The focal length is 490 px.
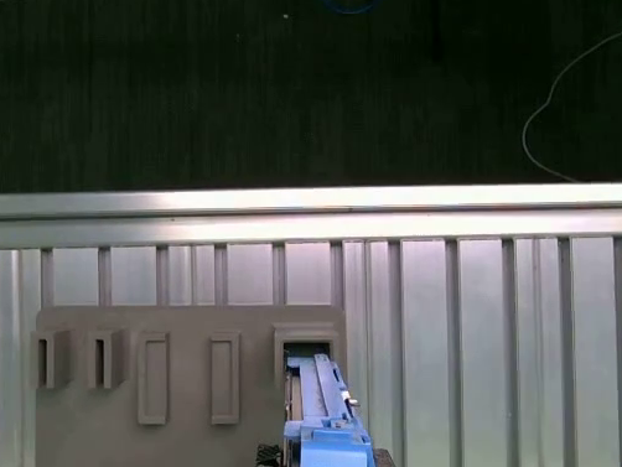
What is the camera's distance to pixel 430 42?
122.0 cm

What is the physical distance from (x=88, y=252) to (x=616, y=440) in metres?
0.389

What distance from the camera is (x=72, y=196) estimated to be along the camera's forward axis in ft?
1.080

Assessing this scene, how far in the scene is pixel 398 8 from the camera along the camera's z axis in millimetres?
1220

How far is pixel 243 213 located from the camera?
33.6 centimetres

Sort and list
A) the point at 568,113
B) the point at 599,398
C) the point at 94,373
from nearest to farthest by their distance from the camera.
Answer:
the point at 94,373
the point at 599,398
the point at 568,113

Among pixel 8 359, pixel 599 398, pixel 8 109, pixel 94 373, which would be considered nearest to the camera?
pixel 94 373

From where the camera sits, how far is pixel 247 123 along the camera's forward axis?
3.869ft

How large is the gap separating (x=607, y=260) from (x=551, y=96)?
1.029 m

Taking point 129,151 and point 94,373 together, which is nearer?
point 94,373

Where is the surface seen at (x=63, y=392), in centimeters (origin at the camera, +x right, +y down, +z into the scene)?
(-16.5, 10.6, 31.4)

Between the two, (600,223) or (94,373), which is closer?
(94,373)

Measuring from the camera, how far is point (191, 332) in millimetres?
319

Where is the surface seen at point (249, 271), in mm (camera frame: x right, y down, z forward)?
(-42, 26, 333)

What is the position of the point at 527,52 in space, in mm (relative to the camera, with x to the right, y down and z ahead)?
(530, -444, 1237)

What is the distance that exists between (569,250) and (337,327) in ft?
0.565

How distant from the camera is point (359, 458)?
119mm

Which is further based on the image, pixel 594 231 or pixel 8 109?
pixel 8 109

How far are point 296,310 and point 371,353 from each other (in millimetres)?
60

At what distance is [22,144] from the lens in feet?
3.761

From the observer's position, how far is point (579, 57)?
124.8cm

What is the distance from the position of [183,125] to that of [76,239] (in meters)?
0.894

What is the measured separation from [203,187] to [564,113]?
2.952 ft
